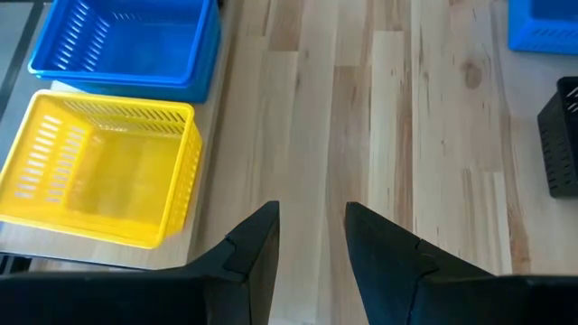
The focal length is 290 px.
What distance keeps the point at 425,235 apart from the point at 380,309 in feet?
0.783

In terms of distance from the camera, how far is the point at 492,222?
283mm

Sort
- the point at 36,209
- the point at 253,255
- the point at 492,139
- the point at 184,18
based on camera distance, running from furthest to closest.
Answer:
the point at 184,18
the point at 492,139
the point at 36,209
the point at 253,255

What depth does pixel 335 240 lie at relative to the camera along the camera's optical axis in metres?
0.294

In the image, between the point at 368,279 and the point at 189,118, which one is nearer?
the point at 368,279

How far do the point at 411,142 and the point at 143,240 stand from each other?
0.269 meters

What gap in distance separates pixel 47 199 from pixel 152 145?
0.104 m

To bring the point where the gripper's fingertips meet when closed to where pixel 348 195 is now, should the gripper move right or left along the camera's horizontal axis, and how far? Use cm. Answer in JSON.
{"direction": "right", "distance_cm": 4.9}

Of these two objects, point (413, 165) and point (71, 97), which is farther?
point (413, 165)

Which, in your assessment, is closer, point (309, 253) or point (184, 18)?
point (309, 253)

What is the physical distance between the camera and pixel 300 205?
307 mm

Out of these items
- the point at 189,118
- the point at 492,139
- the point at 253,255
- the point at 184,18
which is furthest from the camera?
the point at 184,18

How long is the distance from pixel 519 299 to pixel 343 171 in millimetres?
276

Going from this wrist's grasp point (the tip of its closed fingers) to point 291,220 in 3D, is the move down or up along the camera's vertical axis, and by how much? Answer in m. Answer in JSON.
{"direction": "down", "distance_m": 0.038}

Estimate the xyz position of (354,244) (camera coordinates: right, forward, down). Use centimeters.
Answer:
(2.0, 9.3, 2.5)

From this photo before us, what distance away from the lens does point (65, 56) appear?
0.942 feet

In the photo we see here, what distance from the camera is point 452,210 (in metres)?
0.289

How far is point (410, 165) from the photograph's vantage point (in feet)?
1.002

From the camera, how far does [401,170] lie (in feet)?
1.001

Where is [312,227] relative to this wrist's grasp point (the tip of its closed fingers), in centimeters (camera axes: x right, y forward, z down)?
(1.1, 19.0, 4.5)

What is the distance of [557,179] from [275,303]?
0.958ft

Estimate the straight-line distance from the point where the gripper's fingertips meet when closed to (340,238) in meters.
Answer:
0.196

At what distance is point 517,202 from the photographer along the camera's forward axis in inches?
11.21

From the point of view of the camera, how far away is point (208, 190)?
322mm

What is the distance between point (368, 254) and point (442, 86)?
305mm

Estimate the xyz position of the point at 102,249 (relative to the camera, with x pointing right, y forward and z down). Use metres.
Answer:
(-0.179, 0.275, 0.080)

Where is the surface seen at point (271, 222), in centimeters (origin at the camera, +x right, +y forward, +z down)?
(-0.6, 8.5, 1.7)
